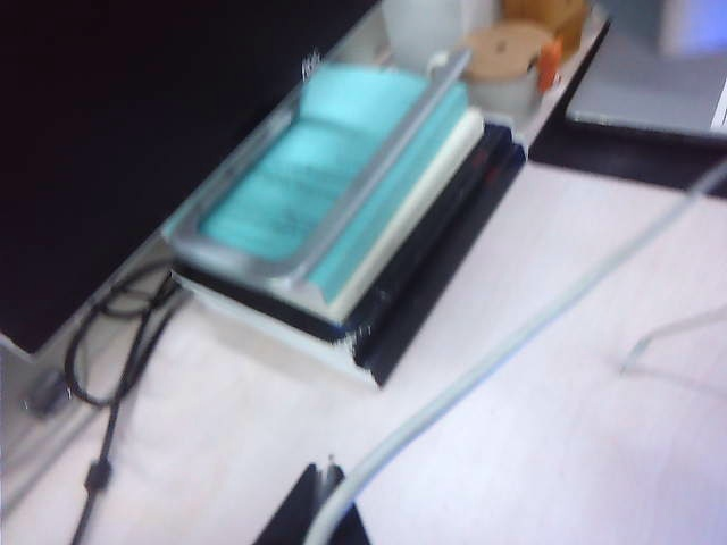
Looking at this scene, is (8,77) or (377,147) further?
(377,147)

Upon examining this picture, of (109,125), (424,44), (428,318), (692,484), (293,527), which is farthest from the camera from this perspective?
(424,44)

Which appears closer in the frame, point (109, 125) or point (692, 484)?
point (109, 125)

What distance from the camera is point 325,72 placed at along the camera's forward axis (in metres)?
0.536

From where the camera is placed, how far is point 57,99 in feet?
0.796

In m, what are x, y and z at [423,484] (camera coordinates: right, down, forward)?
(0.035, 0.146, 0.358)

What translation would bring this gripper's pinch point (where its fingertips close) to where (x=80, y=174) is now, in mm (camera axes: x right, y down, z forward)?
(-139, -88, 167)

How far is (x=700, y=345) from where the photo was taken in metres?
0.372

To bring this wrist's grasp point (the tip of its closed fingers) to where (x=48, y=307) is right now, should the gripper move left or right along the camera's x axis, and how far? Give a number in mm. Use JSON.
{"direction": "left", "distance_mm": 160}

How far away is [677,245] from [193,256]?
15.54 inches

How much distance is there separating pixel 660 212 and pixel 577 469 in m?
0.243

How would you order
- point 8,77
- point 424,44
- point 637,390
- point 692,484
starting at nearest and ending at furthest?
1. point 8,77
2. point 692,484
3. point 637,390
4. point 424,44

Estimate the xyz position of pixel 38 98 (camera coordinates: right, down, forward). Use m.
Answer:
(-0.153, -0.080, 0.236)

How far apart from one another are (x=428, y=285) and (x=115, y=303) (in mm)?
285

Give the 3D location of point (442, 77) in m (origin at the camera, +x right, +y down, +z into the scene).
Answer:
(0.064, -0.181, 0.475)

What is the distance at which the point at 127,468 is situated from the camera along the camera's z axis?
0.419 m

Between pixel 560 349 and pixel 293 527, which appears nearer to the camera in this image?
pixel 293 527

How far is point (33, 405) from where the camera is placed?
1.505 feet

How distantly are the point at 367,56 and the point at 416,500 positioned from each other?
22.27 inches

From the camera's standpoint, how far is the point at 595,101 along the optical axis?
0.530m

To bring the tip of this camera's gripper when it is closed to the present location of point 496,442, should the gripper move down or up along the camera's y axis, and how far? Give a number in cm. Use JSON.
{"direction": "down", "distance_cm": 8.0}

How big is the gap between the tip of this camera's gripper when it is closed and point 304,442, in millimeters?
319

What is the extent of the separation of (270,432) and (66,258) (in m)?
0.209

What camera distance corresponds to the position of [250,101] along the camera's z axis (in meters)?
0.340

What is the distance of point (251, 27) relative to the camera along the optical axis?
324 millimetres

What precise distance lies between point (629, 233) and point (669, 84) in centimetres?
18.8

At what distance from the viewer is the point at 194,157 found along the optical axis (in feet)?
1.039
